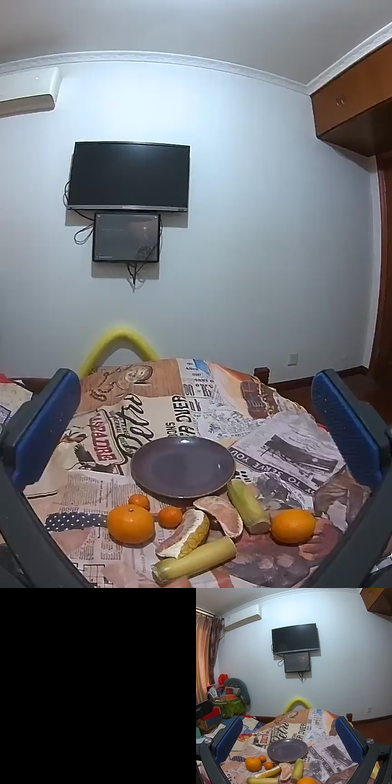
Prompt: I'd like the distance from the camera to pixel x=216, y=640.
Response: ~1.764m

Prompt: Could you estimate how far the newspaper-print cloth at x=329, y=748 is from the camera?
Response: ~0.456m

Prompt: Is it the case that the empty dark purple plate at x=287, y=750 lies farther from the camera than pixel x=362, y=743?
Response: yep

Prompt: Would pixel x=256, y=723 be more than 2m from the camera in this shot?
Response: nope

